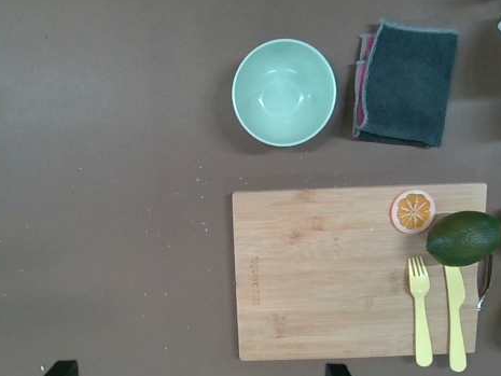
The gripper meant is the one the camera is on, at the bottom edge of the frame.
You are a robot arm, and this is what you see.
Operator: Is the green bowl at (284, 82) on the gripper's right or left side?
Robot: right
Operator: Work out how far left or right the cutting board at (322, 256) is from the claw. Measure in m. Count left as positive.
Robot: -0.134
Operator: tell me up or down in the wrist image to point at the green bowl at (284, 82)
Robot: up
